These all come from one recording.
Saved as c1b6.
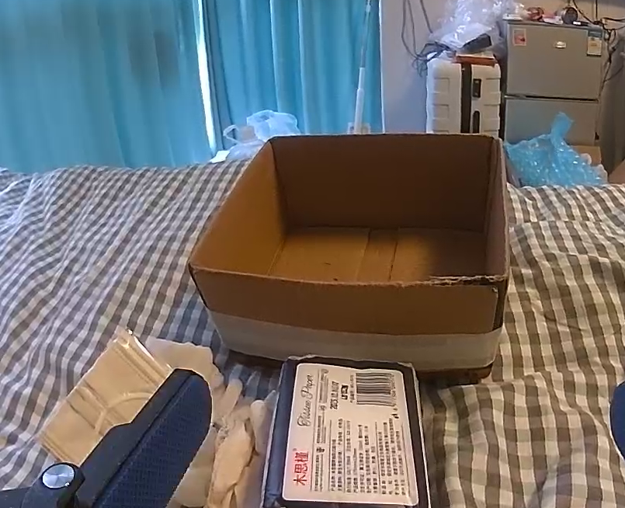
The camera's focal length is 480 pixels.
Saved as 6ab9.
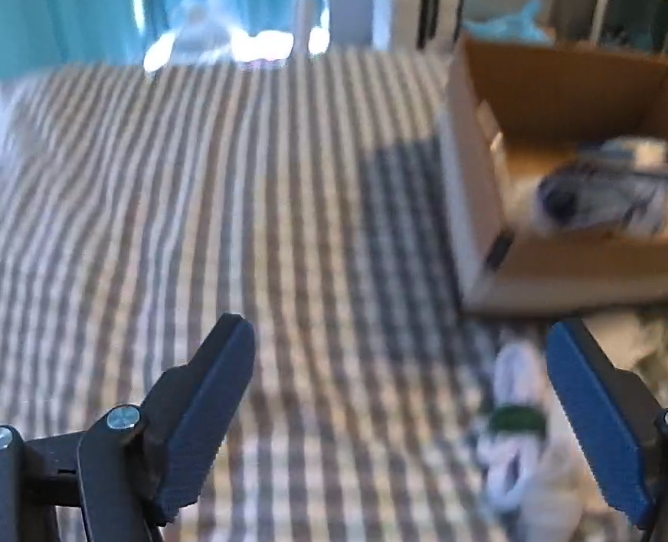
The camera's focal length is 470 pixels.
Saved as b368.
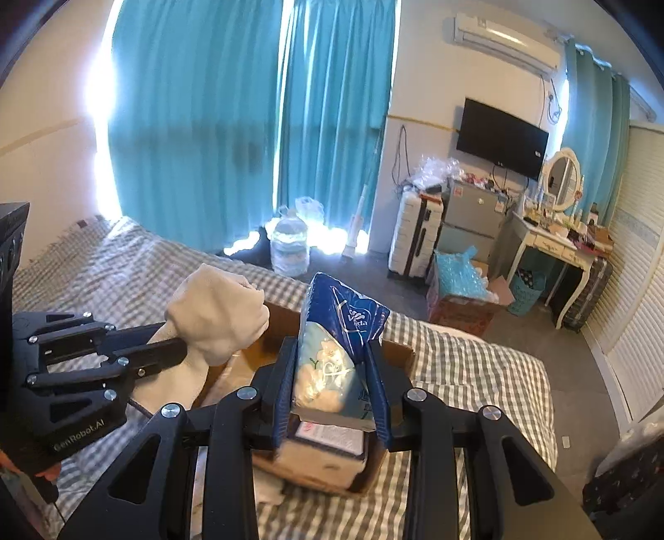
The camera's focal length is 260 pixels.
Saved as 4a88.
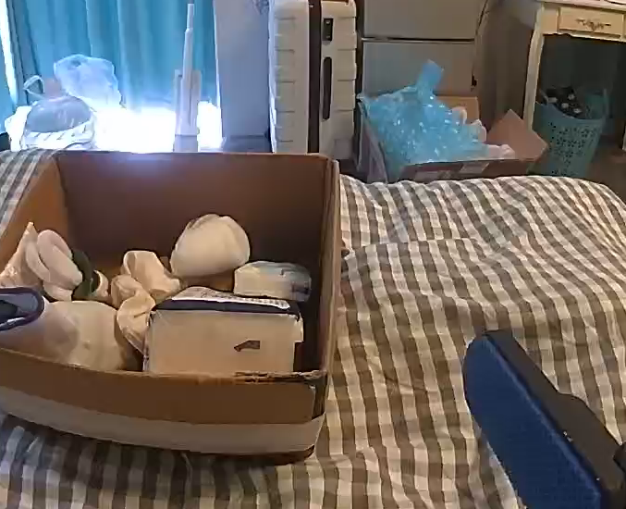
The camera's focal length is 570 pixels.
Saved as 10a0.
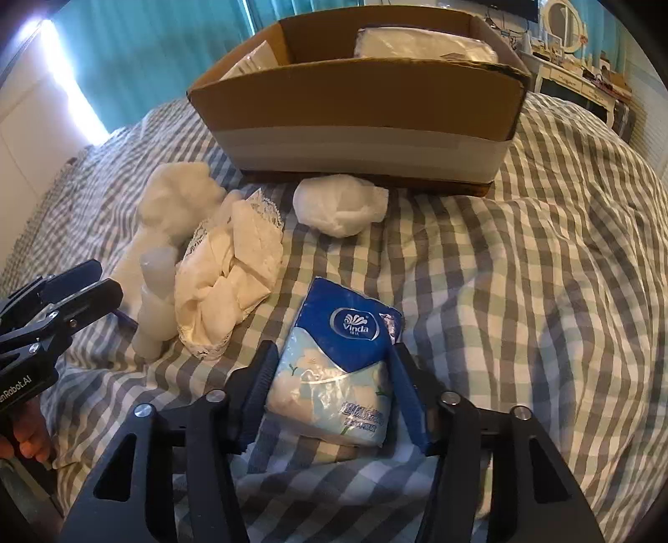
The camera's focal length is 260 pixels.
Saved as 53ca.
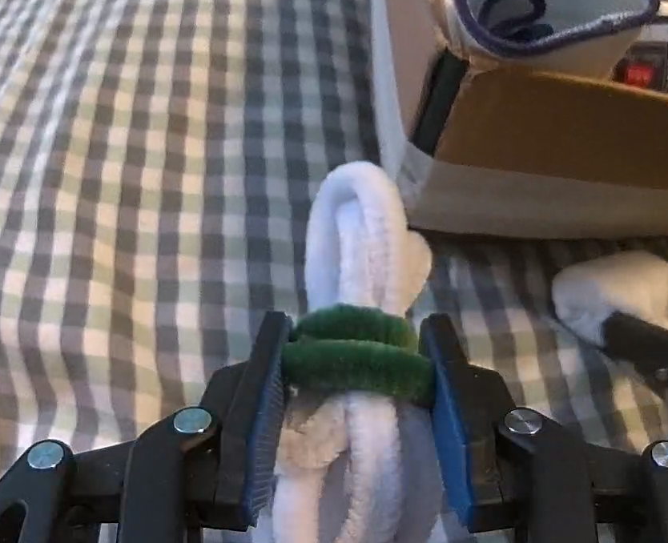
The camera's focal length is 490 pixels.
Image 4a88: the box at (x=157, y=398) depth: 29 centimetres
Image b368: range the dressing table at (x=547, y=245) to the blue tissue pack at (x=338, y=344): 188 centimetres
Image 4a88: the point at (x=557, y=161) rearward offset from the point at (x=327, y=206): 154 centimetres
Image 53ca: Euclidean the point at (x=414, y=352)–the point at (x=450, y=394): 2 centimetres
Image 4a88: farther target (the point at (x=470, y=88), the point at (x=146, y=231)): The point at (x=470, y=88)
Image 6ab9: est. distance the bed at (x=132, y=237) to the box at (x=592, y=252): 32 centimetres
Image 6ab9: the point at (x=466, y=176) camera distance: 29 centimetres
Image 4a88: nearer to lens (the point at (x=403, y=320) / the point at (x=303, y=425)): The point at (x=303, y=425)
